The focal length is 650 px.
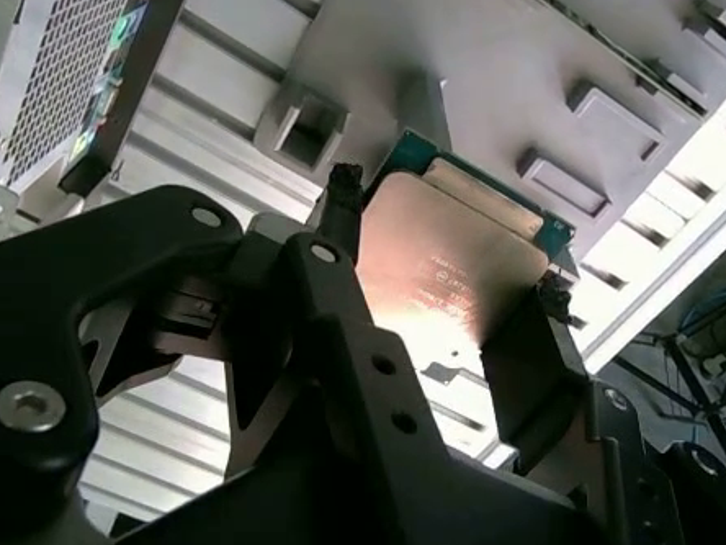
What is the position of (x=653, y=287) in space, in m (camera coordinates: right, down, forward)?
(0.200, 0.010, 0.438)

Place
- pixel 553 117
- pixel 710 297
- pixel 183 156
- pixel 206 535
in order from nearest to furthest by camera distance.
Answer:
pixel 206 535 → pixel 553 117 → pixel 183 156 → pixel 710 297

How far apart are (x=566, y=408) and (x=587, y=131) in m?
0.29

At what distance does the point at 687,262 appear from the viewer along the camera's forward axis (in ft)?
1.40

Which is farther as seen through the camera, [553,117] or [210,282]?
[553,117]

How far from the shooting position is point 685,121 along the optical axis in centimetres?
36.7

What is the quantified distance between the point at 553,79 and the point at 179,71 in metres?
0.21

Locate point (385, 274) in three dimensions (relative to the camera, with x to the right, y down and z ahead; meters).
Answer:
(0.005, 0.000, 0.145)

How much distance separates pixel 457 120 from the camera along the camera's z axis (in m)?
0.38

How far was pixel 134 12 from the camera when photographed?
0.33 metres

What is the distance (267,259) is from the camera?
0.11 meters

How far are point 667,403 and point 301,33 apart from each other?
1.57m

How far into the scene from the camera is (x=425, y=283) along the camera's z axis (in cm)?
14.6

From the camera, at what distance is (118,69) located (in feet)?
1.15

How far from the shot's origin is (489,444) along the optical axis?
520 mm

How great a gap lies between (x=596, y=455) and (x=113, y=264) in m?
0.07

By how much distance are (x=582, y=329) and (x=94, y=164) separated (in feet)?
1.11

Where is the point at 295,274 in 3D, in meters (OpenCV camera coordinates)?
(-0.010, 0.000, 0.101)

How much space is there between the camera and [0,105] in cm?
22.0

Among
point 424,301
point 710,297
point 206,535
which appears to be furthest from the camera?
point 710,297

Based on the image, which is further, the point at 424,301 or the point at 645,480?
the point at 424,301

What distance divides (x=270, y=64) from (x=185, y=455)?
331 mm

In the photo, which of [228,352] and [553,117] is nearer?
[228,352]
